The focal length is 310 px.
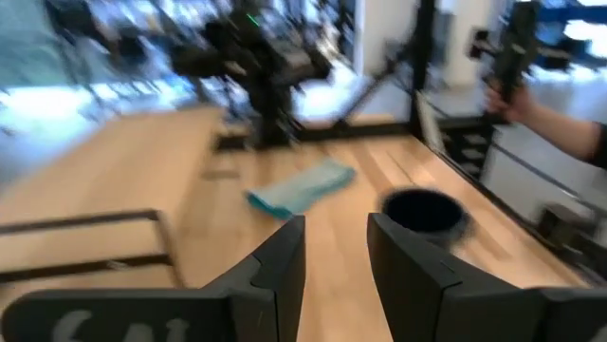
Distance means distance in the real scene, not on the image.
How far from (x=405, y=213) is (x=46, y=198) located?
40.2 centimetres

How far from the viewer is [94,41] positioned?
3.83 metres

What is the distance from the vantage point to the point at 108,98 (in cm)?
415.8

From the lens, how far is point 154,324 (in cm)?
3.7

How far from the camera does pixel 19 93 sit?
13.433ft

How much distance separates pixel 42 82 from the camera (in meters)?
4.04

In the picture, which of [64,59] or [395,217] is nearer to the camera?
[395,217]

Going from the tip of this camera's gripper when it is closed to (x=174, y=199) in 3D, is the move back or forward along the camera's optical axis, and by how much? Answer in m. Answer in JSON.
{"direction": "forward", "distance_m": 0.183}

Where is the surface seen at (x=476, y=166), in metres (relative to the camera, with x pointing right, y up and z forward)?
(0.479, 0.021, 0.862)

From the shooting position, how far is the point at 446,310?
0.185ft

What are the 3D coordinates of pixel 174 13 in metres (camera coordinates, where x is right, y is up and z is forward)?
(-1.614, 1.950, 3.706)

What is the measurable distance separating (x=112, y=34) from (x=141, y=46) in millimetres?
336

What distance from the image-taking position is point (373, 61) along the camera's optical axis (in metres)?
4.96

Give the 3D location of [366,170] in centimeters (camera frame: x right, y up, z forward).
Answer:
(12.6, 0.8, 64.7)

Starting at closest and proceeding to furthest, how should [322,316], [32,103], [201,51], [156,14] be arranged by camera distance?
[322,316] < [201,51] < [156,14] < [32,103]

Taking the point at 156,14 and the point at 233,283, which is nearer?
the point at 233,283

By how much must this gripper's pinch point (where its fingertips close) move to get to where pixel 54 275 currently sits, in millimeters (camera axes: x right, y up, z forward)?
(-190, -53, 107)

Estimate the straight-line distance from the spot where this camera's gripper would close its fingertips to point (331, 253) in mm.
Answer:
336

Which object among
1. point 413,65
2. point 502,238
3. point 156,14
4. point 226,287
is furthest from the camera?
point 156,14

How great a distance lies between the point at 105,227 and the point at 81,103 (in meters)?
4.99

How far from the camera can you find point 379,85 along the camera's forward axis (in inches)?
28.95

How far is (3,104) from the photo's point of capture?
4129 millimetres

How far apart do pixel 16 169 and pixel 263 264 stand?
357.9 cm

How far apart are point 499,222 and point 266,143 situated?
510 mm

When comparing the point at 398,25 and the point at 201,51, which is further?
the point at 398,25

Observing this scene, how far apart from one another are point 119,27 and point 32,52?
123.6cm

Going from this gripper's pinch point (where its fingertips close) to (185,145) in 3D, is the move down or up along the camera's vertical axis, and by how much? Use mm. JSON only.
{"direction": "up", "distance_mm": 57}
